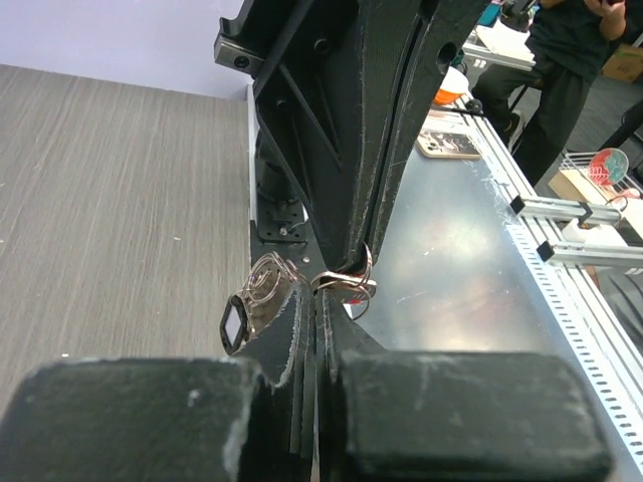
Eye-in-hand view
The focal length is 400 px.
Prompt: Ranking pixel (480, 187) and pixel (278, 157) by distance from the camera, which comes out farther?
a: pixel (278, 157) b: pixel (480, 187)
Response: b

Prompt: between pixel (18, 368) and pixel (162, 253) which is further from camera
a: pixel (162, 253) b: pixel (18, 368)
Response: a

Prompt: How much distance lies between pixel (18, 368) and pixel (162, 253), point to point?
a: 18.5 cm b: 11.6 cm c: 29.4 cm
Response: a

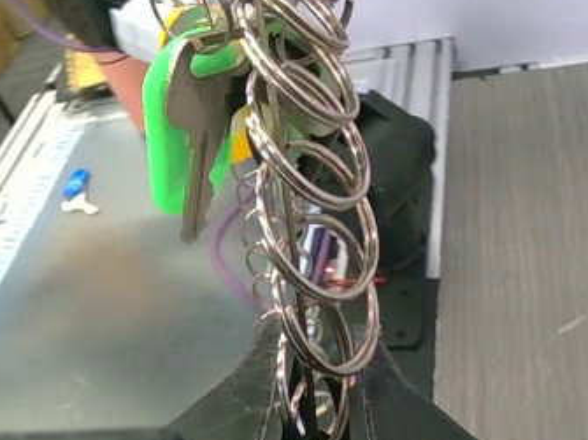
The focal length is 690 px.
Prompt: Ranking pixel (206, 376) and pixel (195, 432) by distance from the camera, which comes out farther?
a: pixel (195, 432) b: pixel (206, 376)
Response: b

Prompt: between pixel (292, 27) and pixel (114, 49) which is further from camera
a: pixel (292, 27) b: pixel (114, 49)
Response: b

Prompt: How much distance lies between pixel (292, 27) and pixel (427, 72), point to point?
a: 65.1 cm b: 120.9 cm
Response: a

